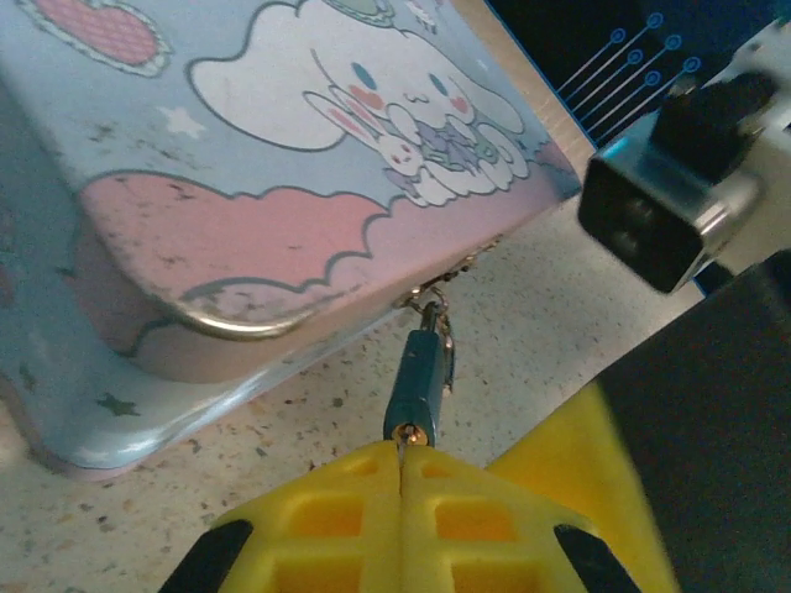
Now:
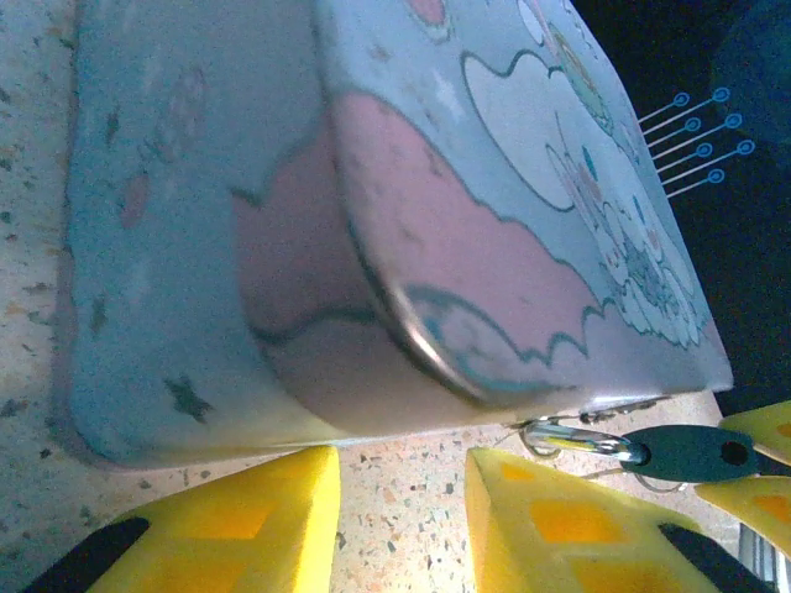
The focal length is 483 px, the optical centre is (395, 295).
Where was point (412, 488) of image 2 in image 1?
[286, 402]
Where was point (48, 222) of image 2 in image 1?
out of view
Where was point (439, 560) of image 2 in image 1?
hidden
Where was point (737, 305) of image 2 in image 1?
hidden
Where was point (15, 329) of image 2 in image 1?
out of view
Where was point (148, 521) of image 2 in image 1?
on the gripper
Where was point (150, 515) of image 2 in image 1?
on the gripper
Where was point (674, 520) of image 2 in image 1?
on the gripper
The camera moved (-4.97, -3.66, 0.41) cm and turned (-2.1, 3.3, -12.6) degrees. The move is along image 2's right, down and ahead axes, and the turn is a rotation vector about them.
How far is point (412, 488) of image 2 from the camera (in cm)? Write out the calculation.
Same point in image 1: (286, 402)
Lens distortion: small
Without the rotation = (286, 402) rotated by (2.1, -3.3, 12.6) degrees = (238, 356)
Parallax in x = 238 - 412 = -174 px
Pixels from centre = 238 - 395 = -157 px
Depth = (focal length * move right - pixels from centre * move ahead) / parallax = (483 * (-4.97) - (-157) * 0.41) / (-174) = (-2400.51 - (-64.37)) / (-174) = -2336.14 / (-174) = 13.4 cm
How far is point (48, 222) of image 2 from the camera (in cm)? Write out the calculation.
Same point in image 1: out of view, so can't triangulate
Depth ≈ 8.7 cm
